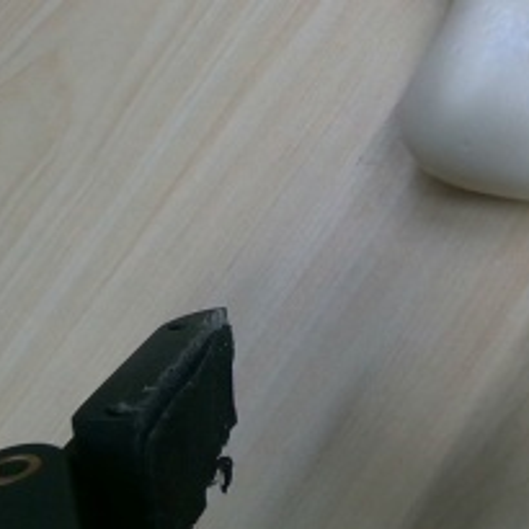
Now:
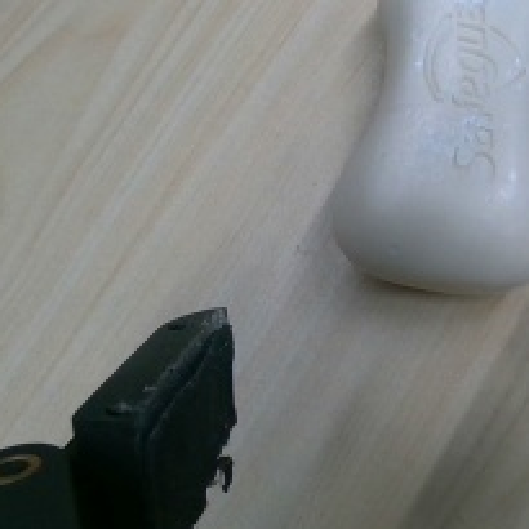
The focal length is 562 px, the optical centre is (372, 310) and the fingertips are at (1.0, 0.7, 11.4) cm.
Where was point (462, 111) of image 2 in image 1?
out of view
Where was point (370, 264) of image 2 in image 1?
[438, 164]
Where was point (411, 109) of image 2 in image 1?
[488, 5]
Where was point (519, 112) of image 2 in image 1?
out of view
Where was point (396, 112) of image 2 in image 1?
[471, 10]
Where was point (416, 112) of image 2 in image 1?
[494, 7]
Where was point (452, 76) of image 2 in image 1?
out of view
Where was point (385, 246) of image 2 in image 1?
[456, 143]
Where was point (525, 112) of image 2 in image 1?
out of view
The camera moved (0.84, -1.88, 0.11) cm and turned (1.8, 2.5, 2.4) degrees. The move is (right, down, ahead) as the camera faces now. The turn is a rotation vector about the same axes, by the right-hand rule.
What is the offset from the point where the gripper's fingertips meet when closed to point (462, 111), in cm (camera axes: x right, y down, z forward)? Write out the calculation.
In image 1: out of view, so can't triangulate
Estimated depth ≈ 11.9 cm
Right of the camera = (x - centre x) × depth / focal length = (462 - 372) × 11.9 / 562 = 1.9 cm
Down from the camera = (y - centre y) × depth / focal length = (111 - 310) × 11.9 / 562 = -4.2 cm
Offset = (right, down, depth) - fingertips = (1.9, -4.2, 11.9) - (1.0, 0.7, 11.4) = (0.9, -4.9, 0.5) cm
Between the fingers? no
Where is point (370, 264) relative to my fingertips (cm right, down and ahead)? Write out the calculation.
In image 1: (438, 164)
Lens distortion: small
With the camera's turn undone = (438, 164) rotated by (-1.8, -2.5, -2.4) degrees = (407, 181)
Parallax in y = 181 - 264 = -83 px
Pixels from centre = 181 - 310 = -129 px
Depth = (focal length × move down - pixels from centre × move ahead) / parallax = (562 × (-1.88) - (-129) × 0.11) / (-83) = (-1056.56 - (-14.19)) / (-83) = -1042.37 / (-83) = 12.6 cm
Right of the camera = (x - centre x) × depth / focal length = (370 - 372) × 12.6 / 562 = 0.0 cm
Down from the camera = (y - centre y) × depth / focal length = (264 - 310) × 12.6 / 562 = -1.0 cm
Offset = (right, down, depth) - fingertips = (0.0, -1.0, 12.6) - (1.0, 0.7, 11.4) = (-1.0, -1.7, 1.2) cm
Between the fingers? no
